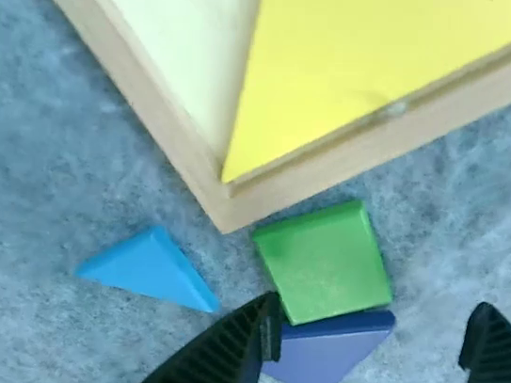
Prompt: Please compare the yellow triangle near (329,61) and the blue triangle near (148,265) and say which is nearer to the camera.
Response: yellow triangle

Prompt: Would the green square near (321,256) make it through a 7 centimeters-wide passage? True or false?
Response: true

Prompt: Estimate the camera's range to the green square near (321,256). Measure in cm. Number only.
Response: 12.9

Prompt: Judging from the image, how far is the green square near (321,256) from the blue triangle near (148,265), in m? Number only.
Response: 0.055

